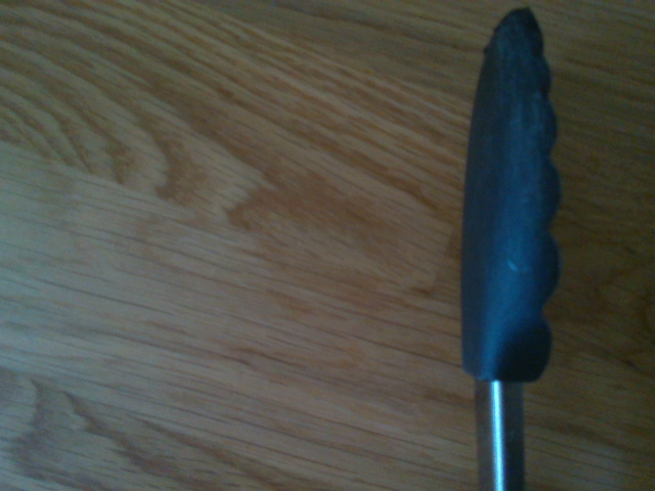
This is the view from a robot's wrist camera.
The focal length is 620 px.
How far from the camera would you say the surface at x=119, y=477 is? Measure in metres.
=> Roughly 0.146 metres.
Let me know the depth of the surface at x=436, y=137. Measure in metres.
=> The camera is 0.157 metres from the surface at x=436, y=137.
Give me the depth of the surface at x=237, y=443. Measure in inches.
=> Roughly 5.8 inches.
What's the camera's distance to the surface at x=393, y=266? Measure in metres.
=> Depth: 0.153 metres.
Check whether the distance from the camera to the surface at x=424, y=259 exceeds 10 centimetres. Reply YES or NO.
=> YES.
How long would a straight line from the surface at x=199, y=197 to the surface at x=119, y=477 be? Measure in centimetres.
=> I get 6.8 centimetres.
